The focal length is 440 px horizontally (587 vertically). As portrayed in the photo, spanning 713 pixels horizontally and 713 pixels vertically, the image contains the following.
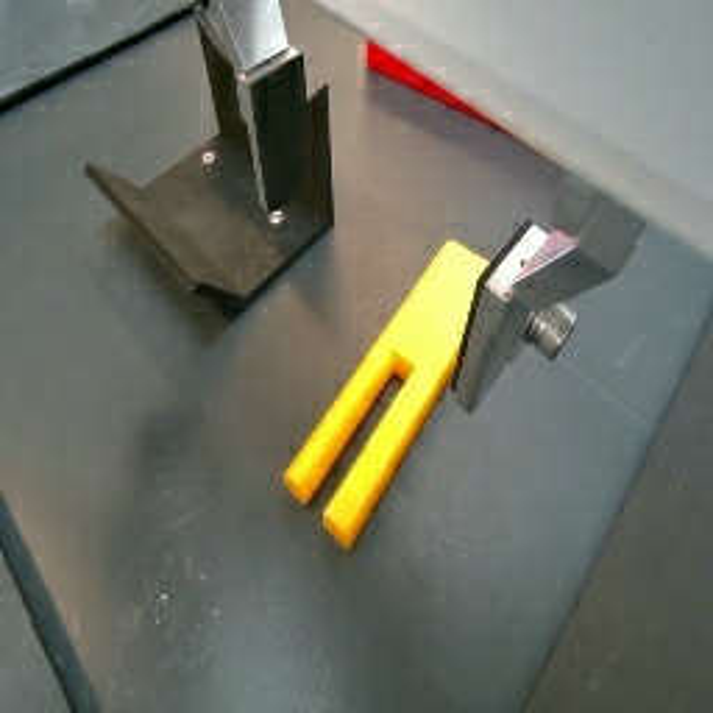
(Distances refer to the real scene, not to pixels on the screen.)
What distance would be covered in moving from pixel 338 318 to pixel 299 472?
0.085 metres

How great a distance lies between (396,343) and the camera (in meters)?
0.234

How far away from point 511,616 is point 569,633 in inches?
0.89

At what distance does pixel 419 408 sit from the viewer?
215mm

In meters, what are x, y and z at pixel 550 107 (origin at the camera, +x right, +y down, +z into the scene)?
(0.030, -0.028, 0.064)

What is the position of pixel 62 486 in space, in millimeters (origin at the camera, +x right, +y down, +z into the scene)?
(-144, 49, 216)

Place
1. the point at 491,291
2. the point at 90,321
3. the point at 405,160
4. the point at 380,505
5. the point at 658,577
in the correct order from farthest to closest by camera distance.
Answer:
the point at 405,160, the point at 90,321, the point at 380,505, the point at 658,577, the point at 491,291

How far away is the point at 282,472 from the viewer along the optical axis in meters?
0.217

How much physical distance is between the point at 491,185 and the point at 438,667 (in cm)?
24.4

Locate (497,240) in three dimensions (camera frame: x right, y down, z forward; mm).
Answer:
(99, -58, 289)

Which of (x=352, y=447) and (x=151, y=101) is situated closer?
(x=352, y=447)

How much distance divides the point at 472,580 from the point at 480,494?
0.104ft

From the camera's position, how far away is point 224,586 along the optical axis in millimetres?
193

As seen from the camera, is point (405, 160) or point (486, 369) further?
point (405, 160)

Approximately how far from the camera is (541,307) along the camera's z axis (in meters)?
0.103

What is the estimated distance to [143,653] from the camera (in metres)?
0.182

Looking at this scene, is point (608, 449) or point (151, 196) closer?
point (608, 449)

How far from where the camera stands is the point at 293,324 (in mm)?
260

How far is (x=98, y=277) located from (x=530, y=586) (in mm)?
284

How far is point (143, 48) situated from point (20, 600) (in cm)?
39.1

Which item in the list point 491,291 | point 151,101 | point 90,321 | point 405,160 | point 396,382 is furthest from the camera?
point 151,101

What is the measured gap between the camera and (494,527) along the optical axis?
0.203 m

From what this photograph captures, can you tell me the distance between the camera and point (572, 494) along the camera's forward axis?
8.22 inches
